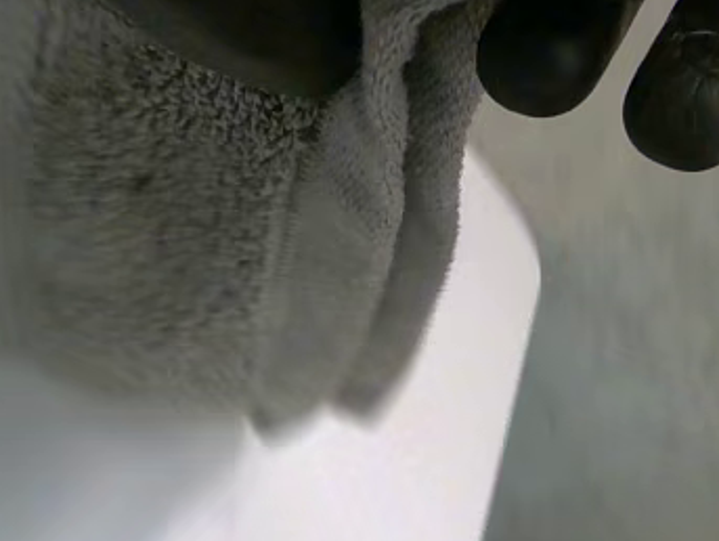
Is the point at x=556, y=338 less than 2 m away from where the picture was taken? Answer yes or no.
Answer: yes
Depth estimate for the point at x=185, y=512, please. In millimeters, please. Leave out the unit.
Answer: 285
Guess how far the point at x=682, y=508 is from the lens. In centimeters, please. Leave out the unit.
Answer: 74.3
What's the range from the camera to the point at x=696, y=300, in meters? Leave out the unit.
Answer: 0.637
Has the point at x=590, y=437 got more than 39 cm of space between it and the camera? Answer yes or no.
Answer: yes
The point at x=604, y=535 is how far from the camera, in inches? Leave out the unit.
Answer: 30.9
